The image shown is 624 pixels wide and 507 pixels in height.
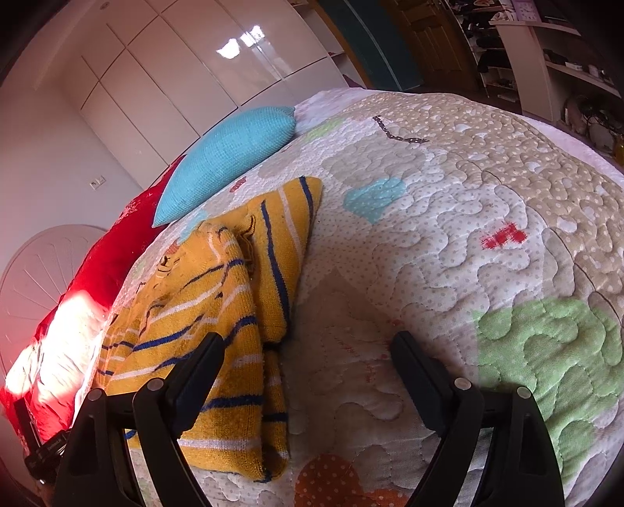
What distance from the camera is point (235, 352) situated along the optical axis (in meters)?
0.111

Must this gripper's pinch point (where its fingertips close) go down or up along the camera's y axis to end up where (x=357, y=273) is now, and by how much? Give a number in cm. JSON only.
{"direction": "up", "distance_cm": 3.4}

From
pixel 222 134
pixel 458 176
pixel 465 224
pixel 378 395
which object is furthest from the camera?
pixel 222 134

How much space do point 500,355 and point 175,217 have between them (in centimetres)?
64.1

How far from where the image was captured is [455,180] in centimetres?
13.8

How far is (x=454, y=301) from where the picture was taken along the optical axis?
0.096 m

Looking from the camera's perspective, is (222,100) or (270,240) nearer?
(270,240)

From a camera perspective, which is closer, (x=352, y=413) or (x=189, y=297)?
(x=352, y=413)

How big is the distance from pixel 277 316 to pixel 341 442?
0.257 feet

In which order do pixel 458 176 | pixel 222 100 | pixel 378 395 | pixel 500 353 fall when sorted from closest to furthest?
pixel 500 353 < pixel 378 395 < pixel 458 176 < pixel 222 100

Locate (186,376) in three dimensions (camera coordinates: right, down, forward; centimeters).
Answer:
(-4.4, 3.9, 7.2)

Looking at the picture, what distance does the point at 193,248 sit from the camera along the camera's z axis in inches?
8.37

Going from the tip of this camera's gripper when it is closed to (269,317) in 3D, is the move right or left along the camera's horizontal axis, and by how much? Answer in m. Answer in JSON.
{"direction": "left", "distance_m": 0.023}

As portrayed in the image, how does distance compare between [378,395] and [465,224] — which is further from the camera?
[465,224]

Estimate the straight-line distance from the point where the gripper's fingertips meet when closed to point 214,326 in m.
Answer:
0.057

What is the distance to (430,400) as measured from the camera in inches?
2.54

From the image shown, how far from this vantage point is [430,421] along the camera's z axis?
0.061m

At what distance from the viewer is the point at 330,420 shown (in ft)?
0.308

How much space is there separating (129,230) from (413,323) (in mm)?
881

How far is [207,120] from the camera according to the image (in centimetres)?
159.9

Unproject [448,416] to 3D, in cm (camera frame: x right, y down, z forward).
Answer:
(4.4, 4.6, 5.5)

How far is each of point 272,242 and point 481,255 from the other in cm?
13.9

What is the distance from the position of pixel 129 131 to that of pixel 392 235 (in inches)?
99.16

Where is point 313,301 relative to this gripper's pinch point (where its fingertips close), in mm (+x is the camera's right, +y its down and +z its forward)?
(2, -17, 17)

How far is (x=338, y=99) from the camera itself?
63.8 centimetres

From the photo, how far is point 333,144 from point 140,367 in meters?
0.333

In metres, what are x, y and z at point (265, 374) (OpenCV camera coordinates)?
(-0.022, 0.055, 0.116)
